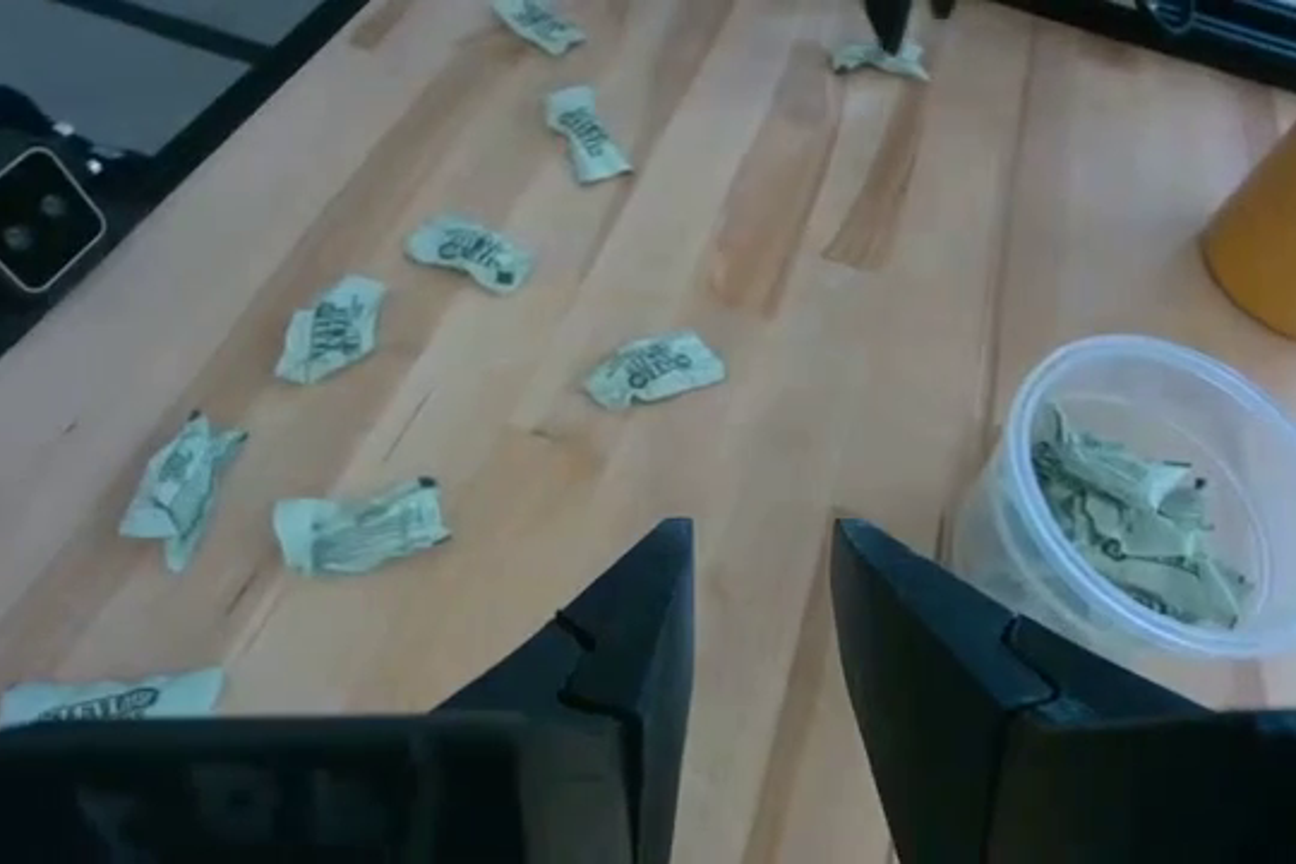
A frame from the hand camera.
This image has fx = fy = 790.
Is the translucent cup neither left of the centre nor in the exact middle of the photo? -> Yes.
If a vertical line is drawn on the image halfway between the green-and-white Stevia sachet near (330, 337) and the translucent cup, is the translucent cup to its right or left? -> Right.
If a list named the translucent cup as the bulky one and the green-and-white Stevia sachet near (330, 337) as the compact one, would the list contain an error? -> No.
After setting the jaws for the translucent cup and then reaching for the green-and-white Stevia sachet near (330, 337), is the jaw gap too wide or too narrow? -> Too wide.
